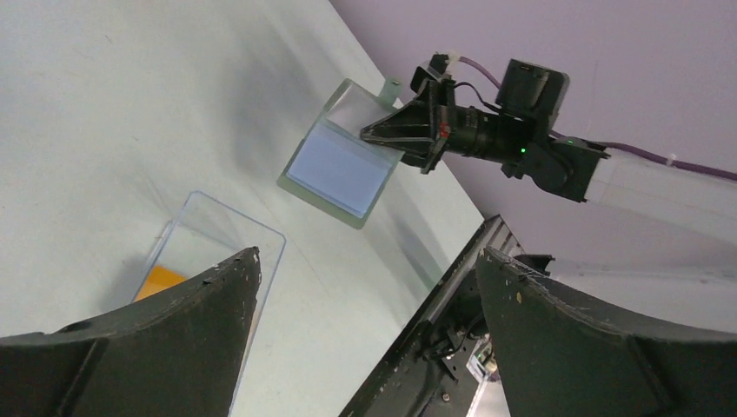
From the spot at <507, 217>, how far is the spot at <577, 197>?
A: 67.3 centimetres
B: 41.7 centimetres
-> B
How far are the spot at <147, 280> and the spot at <9, 261> from each other?
A: 4.1 centimetres
B: 1.9 centimetres
C: 19.0 centimetres
D: 8.8 centimetres
-> D
Depth order question: does the spot at <577, 197> come after the spot at <9, 261> going away from the camera?
A: Yes
B: No
-> A
distance from camera to the spot at <430, 183>?
A: 24.2 centimetres
B: 69.8 centimetres
C: 41.1 centimetres
-> B
Given the spot at <163, 89> and the spot at <147, 280>, return the one closer to the camera.
A: the spot at <147, 280>
B: the spot at <163, 89>
-> A
Tell me how much more distant the spot at <507, 217> is than the spot at <557, 135>.
A: 36.8 centimetres
B: 64.5 centimetres
-> A
Estimate how far the spot at <557, 135> lies from the spot at <430, 183> in the physical scene.
A: 54.2 centimetres
B: 28.1 centimetres
-> B
